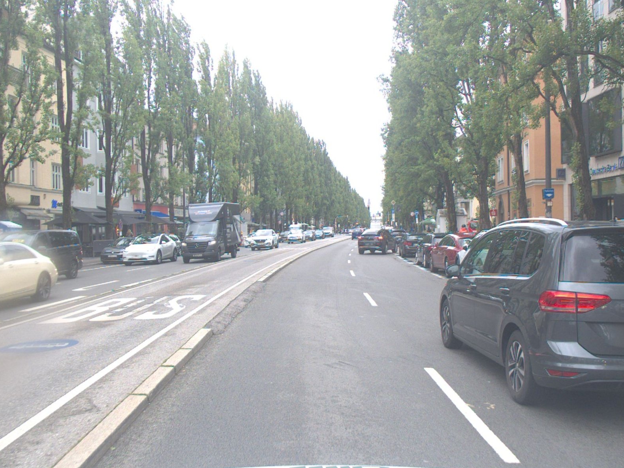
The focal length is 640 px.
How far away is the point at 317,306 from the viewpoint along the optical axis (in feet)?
43.2

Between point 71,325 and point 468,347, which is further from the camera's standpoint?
point 71,325

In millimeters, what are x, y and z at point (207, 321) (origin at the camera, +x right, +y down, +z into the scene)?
(-1663, 1331, 10176)

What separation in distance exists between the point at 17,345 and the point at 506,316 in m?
6.41

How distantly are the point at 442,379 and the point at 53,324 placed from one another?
707 cm

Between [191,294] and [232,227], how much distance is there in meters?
22.6

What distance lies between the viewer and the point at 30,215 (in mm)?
46257

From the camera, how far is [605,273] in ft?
16.0

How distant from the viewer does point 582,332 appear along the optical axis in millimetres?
4888

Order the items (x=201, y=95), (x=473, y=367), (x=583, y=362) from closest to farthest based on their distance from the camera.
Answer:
1. (x=583, y=362)
2. (x=473, y=367)
3. (x=201, y=95)

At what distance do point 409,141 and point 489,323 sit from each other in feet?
161

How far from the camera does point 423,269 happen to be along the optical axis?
86.3 feet

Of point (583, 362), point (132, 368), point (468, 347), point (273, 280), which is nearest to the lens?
point (583, 362)

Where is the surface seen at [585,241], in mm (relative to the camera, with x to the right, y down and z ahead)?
(2135, 55, 4994)

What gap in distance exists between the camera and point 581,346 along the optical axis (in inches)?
194

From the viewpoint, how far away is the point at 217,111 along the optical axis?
77.2m

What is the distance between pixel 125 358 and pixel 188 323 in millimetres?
2728

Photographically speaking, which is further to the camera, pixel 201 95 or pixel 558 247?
pixel 201 95

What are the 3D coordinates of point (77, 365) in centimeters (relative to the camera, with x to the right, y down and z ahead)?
(-261, 139, 708)

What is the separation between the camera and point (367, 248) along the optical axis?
1644 inches

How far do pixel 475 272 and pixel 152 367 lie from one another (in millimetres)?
3890

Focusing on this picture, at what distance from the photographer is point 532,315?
5515 mm
